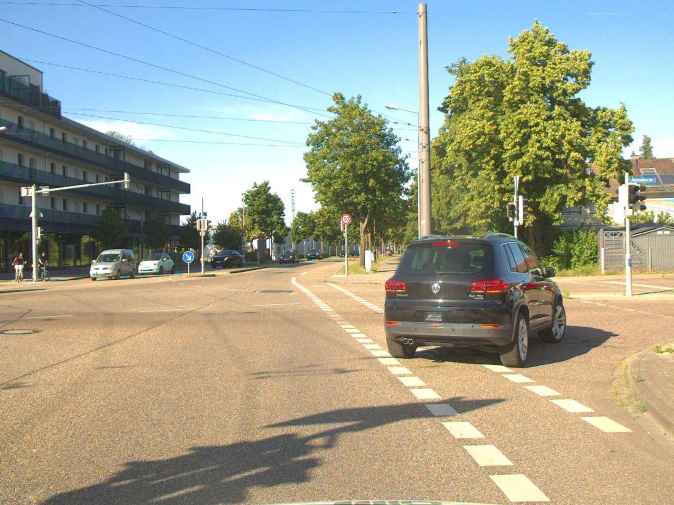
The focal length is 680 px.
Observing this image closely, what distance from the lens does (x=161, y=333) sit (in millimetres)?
12172

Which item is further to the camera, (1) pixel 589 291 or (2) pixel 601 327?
(1) pixel 589 291

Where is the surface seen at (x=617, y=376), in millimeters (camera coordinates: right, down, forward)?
(3288, 1382, 7903)

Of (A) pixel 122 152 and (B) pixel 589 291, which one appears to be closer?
(B) pixel 589 291

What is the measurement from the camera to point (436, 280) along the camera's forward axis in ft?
27.0

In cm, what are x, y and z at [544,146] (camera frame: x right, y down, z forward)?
(923, -450, 3006)

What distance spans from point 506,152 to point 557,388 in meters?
24.3

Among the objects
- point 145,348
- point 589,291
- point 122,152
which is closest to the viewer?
point 145,348

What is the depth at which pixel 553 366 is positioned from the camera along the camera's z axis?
8649mm

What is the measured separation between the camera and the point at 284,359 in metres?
9.38

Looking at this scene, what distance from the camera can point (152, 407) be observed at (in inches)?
258

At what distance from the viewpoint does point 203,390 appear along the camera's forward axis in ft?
24.0

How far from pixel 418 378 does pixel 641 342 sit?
478 centimetres

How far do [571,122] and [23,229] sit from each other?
40313mm

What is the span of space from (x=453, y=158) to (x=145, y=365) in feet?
85.9

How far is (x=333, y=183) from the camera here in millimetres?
48832

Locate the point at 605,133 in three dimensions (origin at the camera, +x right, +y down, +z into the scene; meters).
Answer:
(13.18, -5.57, 33.02)

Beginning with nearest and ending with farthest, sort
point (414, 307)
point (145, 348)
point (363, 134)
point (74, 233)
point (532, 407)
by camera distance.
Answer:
1. point (532, 407)
2. point (414, 307)
3. point (145, 348)
4. point (363, 134)
5. point (74, 233)

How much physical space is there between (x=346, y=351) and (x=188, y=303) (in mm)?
9409

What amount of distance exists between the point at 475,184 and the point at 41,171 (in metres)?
41.7

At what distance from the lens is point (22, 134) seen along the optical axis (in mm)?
55006

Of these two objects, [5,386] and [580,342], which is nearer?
[5,386]

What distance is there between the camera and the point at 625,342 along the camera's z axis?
1079 centimetres
